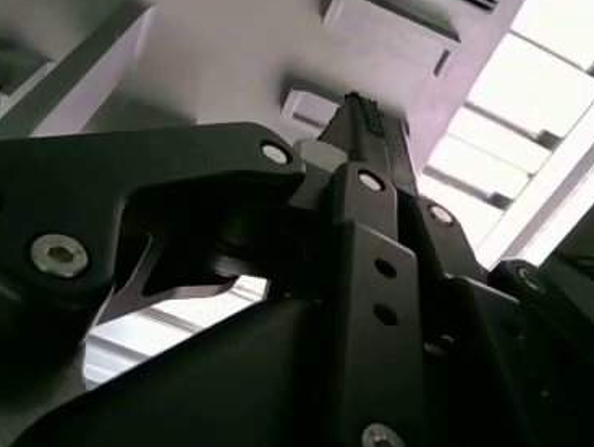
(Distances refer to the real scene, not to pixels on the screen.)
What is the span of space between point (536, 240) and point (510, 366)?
0.874 ft

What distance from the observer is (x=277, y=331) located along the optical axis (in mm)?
85

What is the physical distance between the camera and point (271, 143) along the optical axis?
0.399ft

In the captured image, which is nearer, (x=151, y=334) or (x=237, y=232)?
(x=237, y=232)

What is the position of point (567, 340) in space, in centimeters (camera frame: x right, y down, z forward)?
(4.6, 2.0, 11.0)

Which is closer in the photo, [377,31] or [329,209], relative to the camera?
[329,209]

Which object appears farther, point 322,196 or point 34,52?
point 34,52

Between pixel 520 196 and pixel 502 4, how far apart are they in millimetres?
104

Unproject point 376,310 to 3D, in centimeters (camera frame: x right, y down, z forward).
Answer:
(1.1, 1.2, 8.9)

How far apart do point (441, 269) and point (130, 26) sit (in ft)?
0.613

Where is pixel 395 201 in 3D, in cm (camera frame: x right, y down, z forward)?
(1.9, -0.4, 12.3)

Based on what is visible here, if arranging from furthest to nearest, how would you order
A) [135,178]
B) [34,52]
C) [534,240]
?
[534,240] → [34,52] → [135,178]

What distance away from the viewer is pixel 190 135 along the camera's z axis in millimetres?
111

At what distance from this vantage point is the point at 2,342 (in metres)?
0.075

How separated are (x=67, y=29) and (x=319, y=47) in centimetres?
11.1

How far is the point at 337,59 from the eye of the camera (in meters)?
0.278

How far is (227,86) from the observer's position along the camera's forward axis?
28.9 cm

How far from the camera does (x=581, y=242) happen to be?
132.8cm

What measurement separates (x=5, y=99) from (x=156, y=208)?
0.191 meters

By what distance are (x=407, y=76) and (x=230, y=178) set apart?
0.193m

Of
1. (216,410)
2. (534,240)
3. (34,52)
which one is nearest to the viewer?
(216,410)

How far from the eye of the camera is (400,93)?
28.5 cm

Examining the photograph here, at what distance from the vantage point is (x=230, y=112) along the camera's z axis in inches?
11.68
